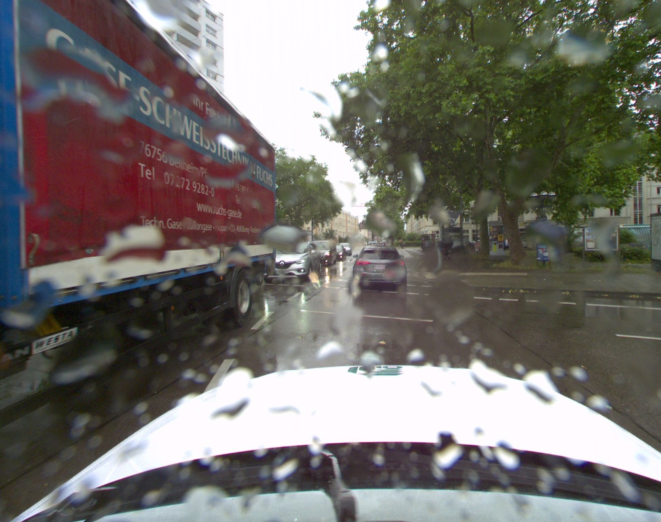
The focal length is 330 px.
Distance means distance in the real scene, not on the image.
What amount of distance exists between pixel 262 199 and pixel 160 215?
13.0 feet

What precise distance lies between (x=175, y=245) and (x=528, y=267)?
59.2 ft

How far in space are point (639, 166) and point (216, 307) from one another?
4956 centimetres

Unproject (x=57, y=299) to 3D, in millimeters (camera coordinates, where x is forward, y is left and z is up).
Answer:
(2664, 1915, -258)

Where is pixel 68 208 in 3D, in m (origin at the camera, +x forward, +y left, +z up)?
(2.67, 1.89, 0.39)

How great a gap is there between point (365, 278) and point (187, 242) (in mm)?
6497

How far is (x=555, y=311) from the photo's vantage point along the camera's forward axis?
6.91m

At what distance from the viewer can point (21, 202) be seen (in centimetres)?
253

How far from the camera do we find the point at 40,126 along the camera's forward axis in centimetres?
245

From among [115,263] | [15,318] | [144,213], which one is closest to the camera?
[15,318]

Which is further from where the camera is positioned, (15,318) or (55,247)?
(55,247)

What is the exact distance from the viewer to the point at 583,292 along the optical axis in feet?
30.9

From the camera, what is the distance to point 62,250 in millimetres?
2661

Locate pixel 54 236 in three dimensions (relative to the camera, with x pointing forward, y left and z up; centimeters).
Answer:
(258, 190, 18)

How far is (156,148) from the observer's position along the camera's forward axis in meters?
3.71

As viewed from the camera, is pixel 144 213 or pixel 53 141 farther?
pixel 144 213

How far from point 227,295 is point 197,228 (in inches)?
64.7

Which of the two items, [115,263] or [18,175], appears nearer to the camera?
[18,175]

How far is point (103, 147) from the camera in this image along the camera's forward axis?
2.98 meters

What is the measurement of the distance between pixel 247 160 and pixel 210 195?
6.07ft

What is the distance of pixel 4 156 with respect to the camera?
2.50 meters

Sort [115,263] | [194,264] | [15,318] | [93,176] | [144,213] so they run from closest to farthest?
1. [15,318]
2. [93,176]
3. [115,263]
4. [144,213]
5. [194,264]

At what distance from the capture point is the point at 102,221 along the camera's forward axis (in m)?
2.90
